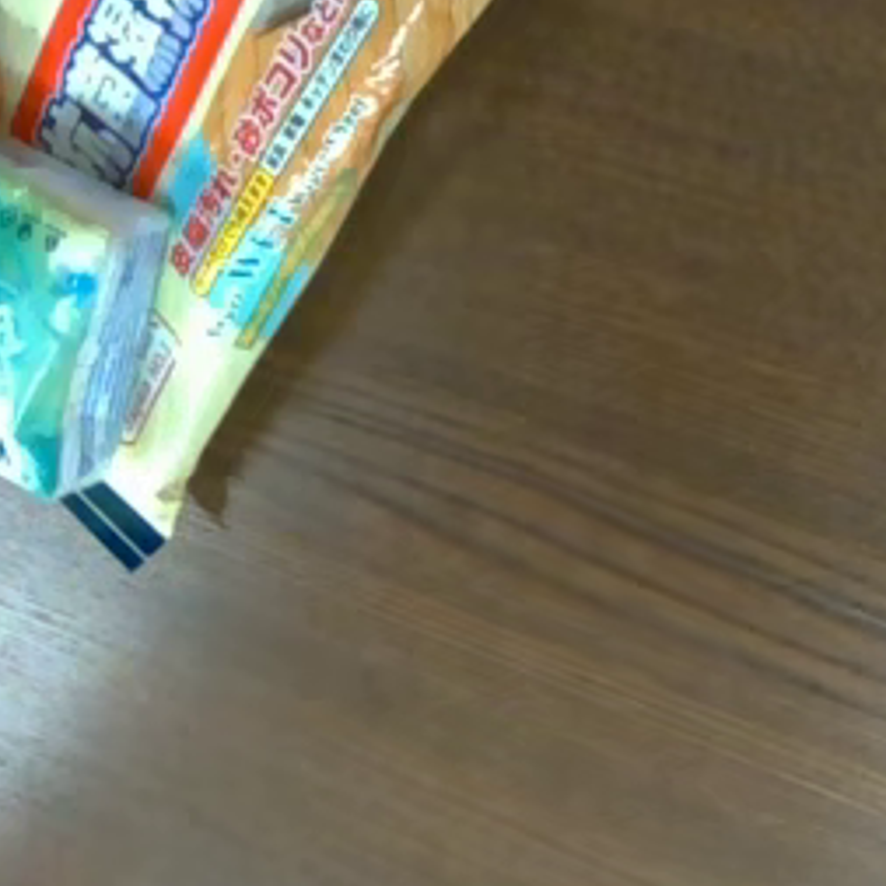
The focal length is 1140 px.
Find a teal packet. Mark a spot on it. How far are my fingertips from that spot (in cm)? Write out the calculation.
Where the fingertips would meet: pixel (512, 848), depth ≈ 9.5 cm
Teal packet: pixel (47, 264), depth ≈ 25.0 cm
Ahead = object depth - fingertip depth = 25.0 - 9.5 = 15.5 cm
Right of the fingertips ≈ -10.3 cm
Down from the fingertips ≈ -7.2 cm
Straight-line distance = √(ahead² + right² + down²) = √(15.5² + (-10.3)² + (-7.2)²) = 20.0 cm
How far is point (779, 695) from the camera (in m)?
0.277
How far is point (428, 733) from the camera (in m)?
0.308
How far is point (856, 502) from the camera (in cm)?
26.2
